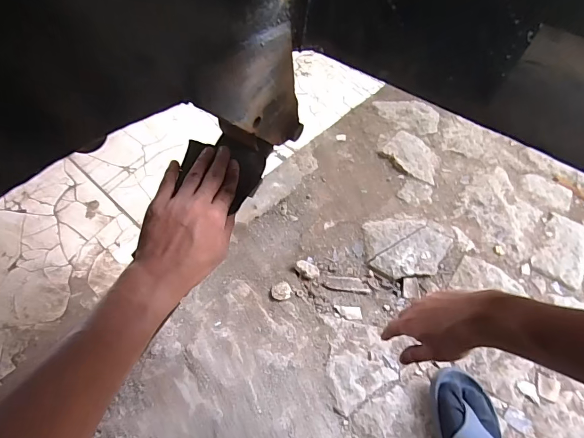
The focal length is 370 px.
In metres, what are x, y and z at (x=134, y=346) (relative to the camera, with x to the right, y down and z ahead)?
(-0.117, 0.095, 0.270)

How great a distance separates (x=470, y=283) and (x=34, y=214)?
935mm

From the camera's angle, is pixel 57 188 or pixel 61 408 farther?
pixel 57 188

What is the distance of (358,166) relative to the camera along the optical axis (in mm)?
944

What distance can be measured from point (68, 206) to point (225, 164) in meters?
0.581

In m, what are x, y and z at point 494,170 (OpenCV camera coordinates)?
(0.499, -0.121, 0.980)

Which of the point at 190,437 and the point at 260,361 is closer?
the point at 190,437

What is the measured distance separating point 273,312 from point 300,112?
593 mm

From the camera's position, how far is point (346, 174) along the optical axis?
36.58 inches

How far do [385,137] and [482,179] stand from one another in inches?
9.92

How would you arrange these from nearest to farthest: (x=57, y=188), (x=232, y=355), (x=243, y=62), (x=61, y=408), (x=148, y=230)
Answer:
(x=61, y=408) < (x=243, y=62) < (x=148, y=230) < (x=232, y=355) < (x=57, y=188)

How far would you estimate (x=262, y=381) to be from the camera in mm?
625

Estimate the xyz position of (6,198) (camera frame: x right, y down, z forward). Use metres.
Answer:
(-0.641, -0.045, 0.791)

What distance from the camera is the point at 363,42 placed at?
1.132 ft

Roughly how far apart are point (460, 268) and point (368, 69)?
0.584 meters

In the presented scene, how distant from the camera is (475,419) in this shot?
0.574 metres

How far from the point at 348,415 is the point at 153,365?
0.330 meters

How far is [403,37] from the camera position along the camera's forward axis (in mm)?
327

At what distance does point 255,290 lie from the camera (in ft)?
2.371

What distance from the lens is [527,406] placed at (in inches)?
26.53

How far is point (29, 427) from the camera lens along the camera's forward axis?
0.638ft

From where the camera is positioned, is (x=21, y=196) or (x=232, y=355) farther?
(x=21, y=196)

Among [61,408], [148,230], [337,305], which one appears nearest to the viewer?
[61,408]
